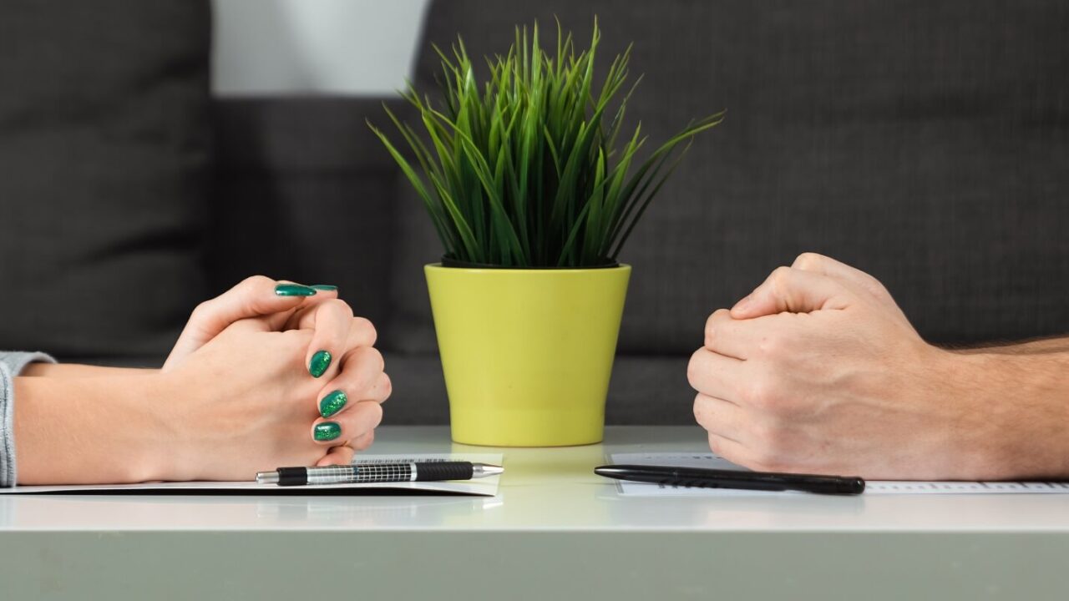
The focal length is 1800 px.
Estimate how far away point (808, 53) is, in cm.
146.9
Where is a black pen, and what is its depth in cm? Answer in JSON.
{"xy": [733, 478], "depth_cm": 90.2}
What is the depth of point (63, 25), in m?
1.469
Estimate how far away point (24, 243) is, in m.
1.440
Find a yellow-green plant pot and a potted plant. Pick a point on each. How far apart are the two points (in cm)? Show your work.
Yellow-green plant pot: at (527, 352), depth ≈ 104.5 cm
Potted plant: at (529, 233), depth ≈ 105.7 cm
Gap across the image ≈ 6.9 cm
Depth gap = 105.7 - 104.5 = 1.2 cm
Distance = sqrt(gap across the image^2 + depth gap^2) = sqrt(6.9^2 + 1.2^2) = 7.0 cm
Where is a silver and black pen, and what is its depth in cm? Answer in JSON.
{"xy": [378, 472], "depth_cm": 91.3}
